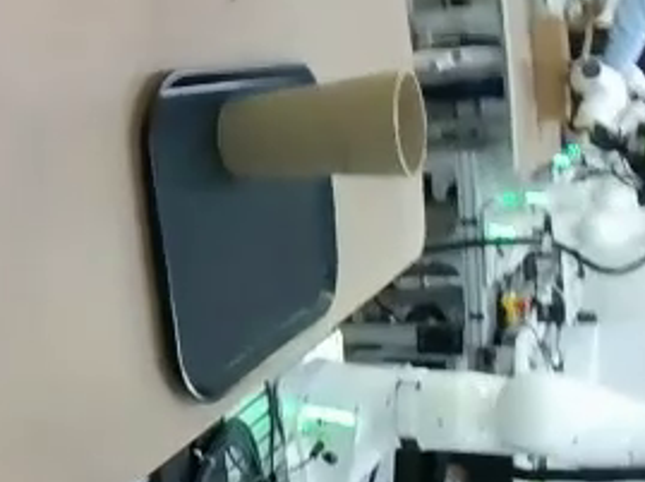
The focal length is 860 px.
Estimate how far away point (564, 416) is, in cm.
101.6
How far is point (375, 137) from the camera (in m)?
0.632
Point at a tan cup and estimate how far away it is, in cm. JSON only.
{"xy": [358, 123], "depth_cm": 63.5}
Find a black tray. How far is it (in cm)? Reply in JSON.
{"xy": [245, 252], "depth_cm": 75.8}
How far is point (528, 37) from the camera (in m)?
2.484
